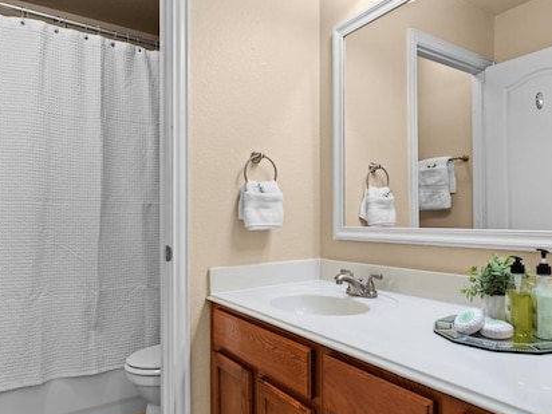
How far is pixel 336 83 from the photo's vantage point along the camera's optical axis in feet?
6.12

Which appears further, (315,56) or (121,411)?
(121,411)

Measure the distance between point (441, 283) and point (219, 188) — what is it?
2.96 ft

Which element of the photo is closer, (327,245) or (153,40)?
(327,245)

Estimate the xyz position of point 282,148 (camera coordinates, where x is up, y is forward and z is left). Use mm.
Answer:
(254, 1874, -32)

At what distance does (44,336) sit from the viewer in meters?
2.29

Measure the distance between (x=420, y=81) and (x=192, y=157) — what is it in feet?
2.90

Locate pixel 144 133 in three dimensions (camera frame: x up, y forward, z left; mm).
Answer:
(418, 2573, 740)

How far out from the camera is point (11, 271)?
2.21 metres

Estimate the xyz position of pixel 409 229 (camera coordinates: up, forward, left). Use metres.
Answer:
(-0.08, 1.53, -0.49)

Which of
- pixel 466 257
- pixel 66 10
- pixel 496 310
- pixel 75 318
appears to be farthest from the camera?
pixel 66 10

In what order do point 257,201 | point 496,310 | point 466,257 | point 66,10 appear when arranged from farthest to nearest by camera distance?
point 66,10, point 257,201, point 466,257, point 496,310

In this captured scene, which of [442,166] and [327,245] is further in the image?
[327,245]

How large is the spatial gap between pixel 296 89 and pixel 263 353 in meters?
1.15

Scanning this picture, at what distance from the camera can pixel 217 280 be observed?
1685 millimetres

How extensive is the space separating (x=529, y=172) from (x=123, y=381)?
7.51ft

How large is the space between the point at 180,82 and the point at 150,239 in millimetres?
1188

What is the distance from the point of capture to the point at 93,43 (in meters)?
2.44

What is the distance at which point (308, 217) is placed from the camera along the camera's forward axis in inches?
76.5

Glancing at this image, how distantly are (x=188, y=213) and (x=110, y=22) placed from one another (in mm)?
2047

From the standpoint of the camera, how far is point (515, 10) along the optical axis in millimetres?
1223

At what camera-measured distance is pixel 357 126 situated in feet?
5.86

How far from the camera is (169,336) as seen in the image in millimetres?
1629
